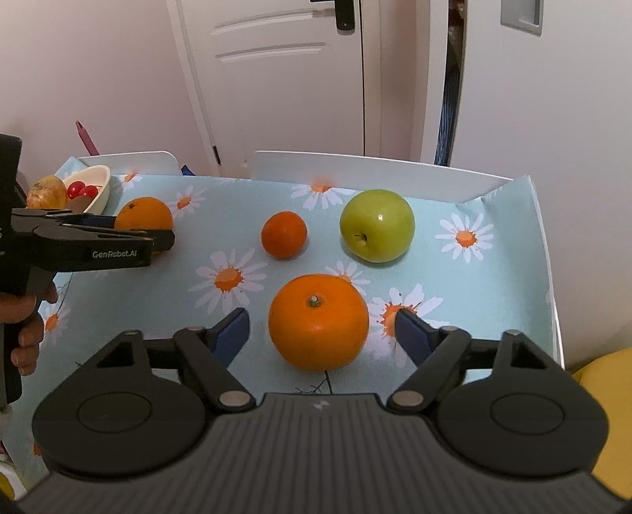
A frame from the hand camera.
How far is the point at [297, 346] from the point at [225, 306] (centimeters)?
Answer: 8.2 centimeters
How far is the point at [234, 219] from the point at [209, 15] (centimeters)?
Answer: 117.4 centimeters
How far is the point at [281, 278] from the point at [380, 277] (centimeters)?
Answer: 7.5 centimeters
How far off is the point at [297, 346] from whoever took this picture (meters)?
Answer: 0.150 meters
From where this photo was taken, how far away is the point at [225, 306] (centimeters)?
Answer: 20.8 centimeters
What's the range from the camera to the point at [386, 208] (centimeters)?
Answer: 19.7 centimeters
